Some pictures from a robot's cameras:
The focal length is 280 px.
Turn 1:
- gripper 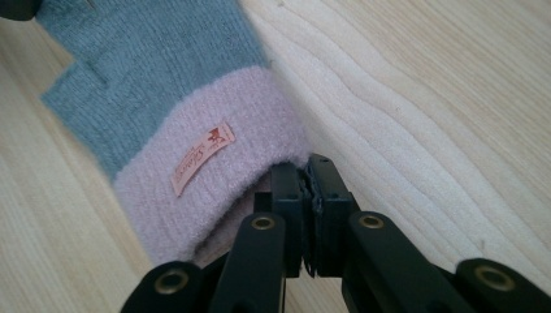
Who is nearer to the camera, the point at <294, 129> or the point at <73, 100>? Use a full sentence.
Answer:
Of the point at <294, 129> and the point at <73, 100>, the camera is closer to the point at <294, 129>.
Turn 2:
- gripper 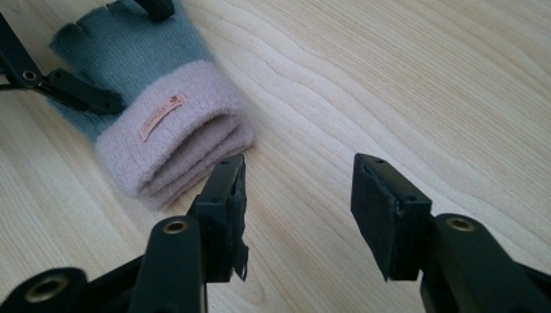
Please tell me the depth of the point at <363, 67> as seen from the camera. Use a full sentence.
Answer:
The depth of the point at <363, 67> is 19.8 centimeters.
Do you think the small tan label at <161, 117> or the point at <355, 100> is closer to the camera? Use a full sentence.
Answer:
Measured from the camera, the closer of the small tan label at <161, 117> and the point at <355, 100> is the small tan label at <161, 117>.
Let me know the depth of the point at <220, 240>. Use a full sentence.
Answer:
Measured from the camera, the point at <220, 240> is 7.3 centimeters away.
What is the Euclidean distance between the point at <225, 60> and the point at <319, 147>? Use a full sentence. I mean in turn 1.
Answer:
Going straight from the point at <225, 60> to the point at <319, 147> covers 6.9 centimeters.
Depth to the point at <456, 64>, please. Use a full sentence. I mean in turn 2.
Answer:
The distance between the lens and the point at <456, 64> is 19.4 centimeters.
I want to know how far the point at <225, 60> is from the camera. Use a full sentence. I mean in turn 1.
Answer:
The distance from the camera to the point at <225, 60> is 15.3 centimeters.
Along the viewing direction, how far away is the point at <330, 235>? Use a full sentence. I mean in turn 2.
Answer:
The range from the camera to the point at <330, 235> is 16.2 centimeters.
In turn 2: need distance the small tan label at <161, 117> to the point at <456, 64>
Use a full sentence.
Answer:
The small tan label at <161, 117> and the point at <456, 64> sit about 19.5 centimeters from each other.
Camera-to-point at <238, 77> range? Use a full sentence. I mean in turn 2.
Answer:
Along the camera's viewing axis, the point at <238, 77> is 20.0 centimeters out.
